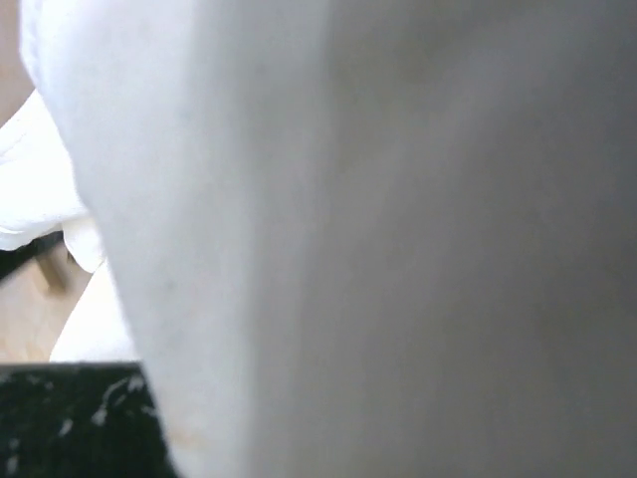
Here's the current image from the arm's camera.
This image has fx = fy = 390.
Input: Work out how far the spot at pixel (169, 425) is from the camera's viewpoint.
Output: 3.1 cm.
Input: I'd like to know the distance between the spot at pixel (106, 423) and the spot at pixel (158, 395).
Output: 0.4 cm.
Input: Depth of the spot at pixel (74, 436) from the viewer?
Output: 3.0 cm.
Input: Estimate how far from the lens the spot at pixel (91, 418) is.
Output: 3.1 cm.
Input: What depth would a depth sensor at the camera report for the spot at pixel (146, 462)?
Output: 2.9 cm.
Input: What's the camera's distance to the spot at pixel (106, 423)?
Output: 3.0 cm.
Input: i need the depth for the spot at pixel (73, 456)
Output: 2.9 cm.
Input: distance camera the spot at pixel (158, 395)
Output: 3.3 cm.
